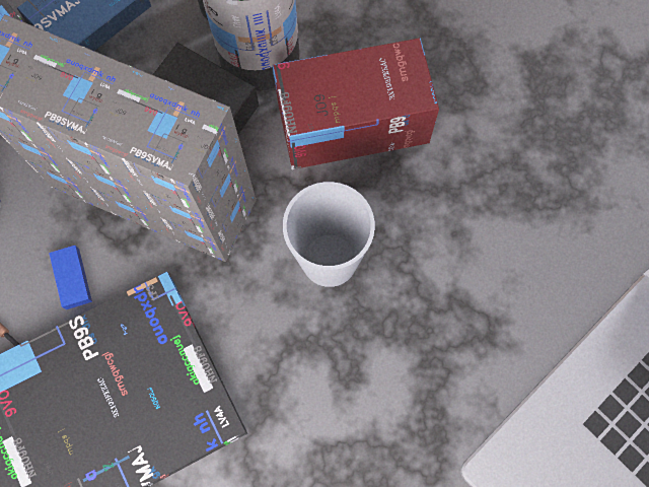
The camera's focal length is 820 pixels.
The block at column 70, row 277 from the box at column 115, row 135, distance?
Answer: About 20.5 centimeters.
is the cup at column 329, row 231 behind the box at column 115, row 135 depth-wise
Answer: Yes.
The block at column 70, row 277 is how far from the camera?
Answer: About 71.0 centimeters.
